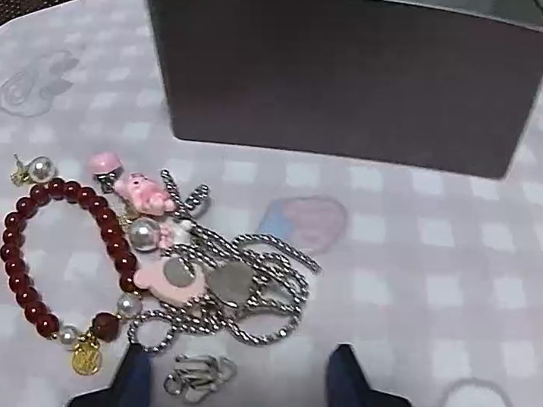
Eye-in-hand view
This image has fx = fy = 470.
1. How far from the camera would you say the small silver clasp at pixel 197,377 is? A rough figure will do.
13 cm.
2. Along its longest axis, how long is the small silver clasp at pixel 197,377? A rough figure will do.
2 cm.
